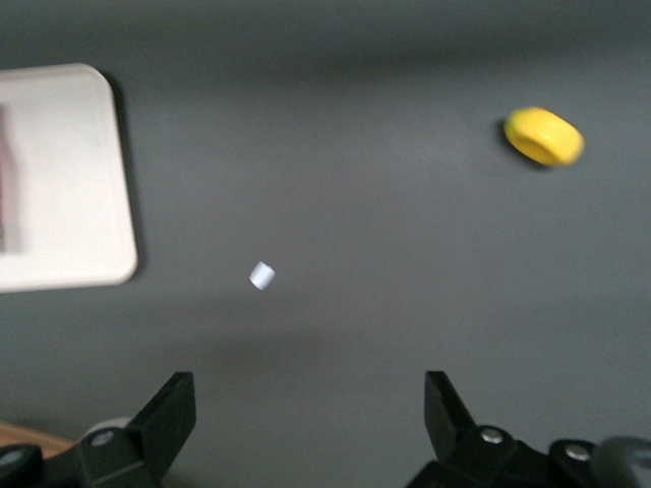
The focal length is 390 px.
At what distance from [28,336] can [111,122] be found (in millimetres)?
306

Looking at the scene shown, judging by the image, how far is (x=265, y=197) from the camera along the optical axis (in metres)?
0.495

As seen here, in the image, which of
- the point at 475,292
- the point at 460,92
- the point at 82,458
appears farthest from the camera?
the point at 475,292

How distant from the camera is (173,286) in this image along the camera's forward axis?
51.0 cm

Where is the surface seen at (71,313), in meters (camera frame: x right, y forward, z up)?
(-0.343, 0.516, -0.092)

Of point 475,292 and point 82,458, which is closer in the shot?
point 82,458

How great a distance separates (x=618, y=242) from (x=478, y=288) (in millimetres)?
187

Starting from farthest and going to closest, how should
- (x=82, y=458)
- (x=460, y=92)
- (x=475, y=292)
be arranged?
(x=475, y=292)
(x=460, y=92)
(x=82, y=458)

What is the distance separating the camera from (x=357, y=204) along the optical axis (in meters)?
0.495

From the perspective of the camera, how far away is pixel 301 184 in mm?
493

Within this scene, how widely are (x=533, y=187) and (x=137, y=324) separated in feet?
1.772

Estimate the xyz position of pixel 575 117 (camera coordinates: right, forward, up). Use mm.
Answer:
(300, 476, 156)

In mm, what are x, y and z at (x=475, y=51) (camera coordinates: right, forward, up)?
(175, 468, 233)

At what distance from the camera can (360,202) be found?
495mm

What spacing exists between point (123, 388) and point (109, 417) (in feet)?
0.155

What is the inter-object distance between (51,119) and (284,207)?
0.312 meters

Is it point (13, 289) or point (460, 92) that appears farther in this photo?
point (13, 289)

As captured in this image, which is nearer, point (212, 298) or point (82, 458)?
point (82, 458)

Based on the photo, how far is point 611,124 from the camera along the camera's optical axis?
1.563 ft

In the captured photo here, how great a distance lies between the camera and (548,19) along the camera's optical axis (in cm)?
46.3

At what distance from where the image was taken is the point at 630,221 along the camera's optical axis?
0.491 m

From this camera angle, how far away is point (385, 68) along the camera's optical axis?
18.63 inches

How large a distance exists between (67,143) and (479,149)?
0.516 metres
